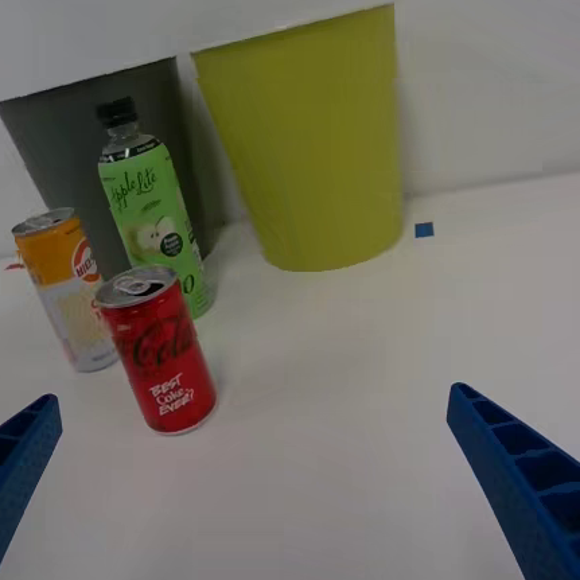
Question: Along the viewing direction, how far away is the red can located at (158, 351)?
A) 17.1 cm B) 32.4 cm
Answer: B

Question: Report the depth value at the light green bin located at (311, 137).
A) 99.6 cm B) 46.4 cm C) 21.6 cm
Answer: B

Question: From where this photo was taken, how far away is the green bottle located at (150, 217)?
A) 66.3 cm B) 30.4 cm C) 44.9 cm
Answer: C

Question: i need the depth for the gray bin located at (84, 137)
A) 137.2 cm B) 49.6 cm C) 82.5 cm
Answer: B

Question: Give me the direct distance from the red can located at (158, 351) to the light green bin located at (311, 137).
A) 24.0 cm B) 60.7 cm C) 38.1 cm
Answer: A

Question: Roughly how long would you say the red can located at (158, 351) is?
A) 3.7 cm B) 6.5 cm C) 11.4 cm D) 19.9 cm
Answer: C

